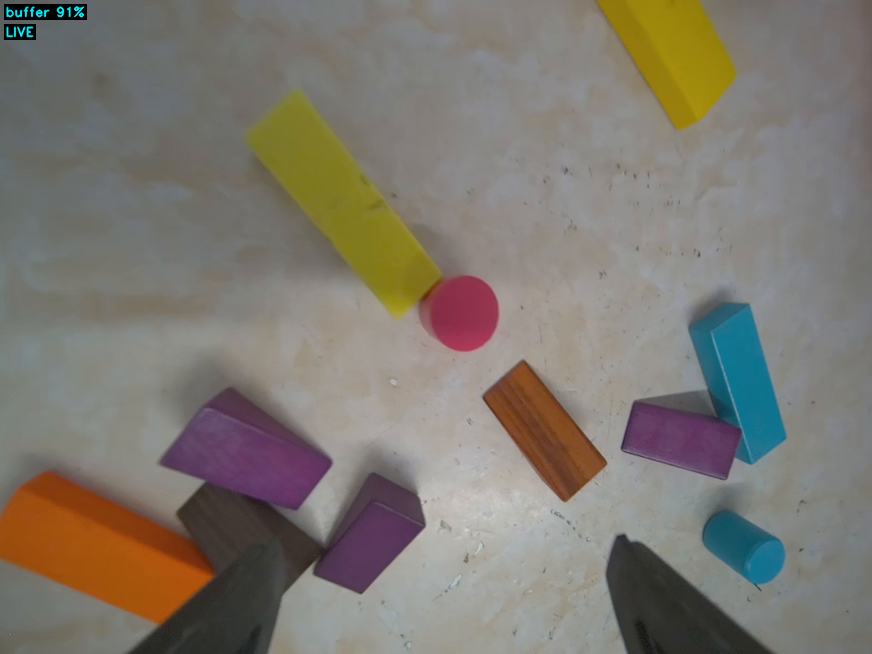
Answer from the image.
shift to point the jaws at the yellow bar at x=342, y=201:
left: 37 millimeters / up: 71 millimeters
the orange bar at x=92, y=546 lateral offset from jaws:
left: 143 millimeters
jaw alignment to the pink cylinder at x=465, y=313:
right: 12 millimeters / up: 31 millimeters
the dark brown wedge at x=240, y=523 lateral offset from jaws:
left: 89 millimeters
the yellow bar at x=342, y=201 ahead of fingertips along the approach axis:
92 millimeters
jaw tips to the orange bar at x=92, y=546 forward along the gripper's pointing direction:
38 millimeters
